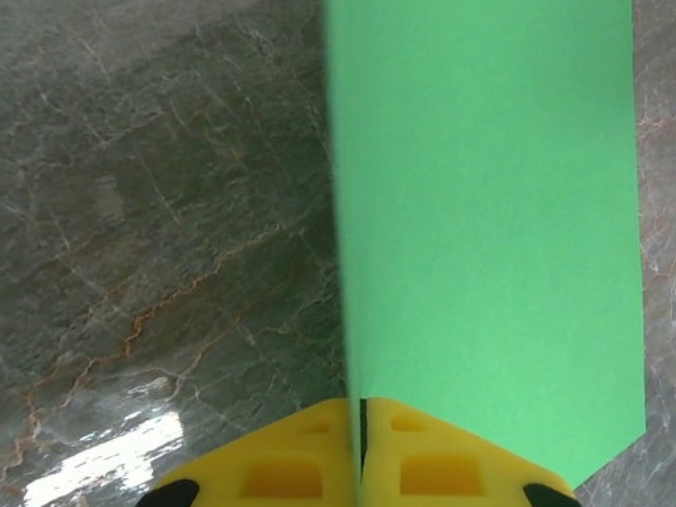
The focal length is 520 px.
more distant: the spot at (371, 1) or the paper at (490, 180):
the paper at (490, 180)
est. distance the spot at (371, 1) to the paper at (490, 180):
58 mm
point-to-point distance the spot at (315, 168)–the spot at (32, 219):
57 mm
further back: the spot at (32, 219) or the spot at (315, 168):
the spot at (315, 168)
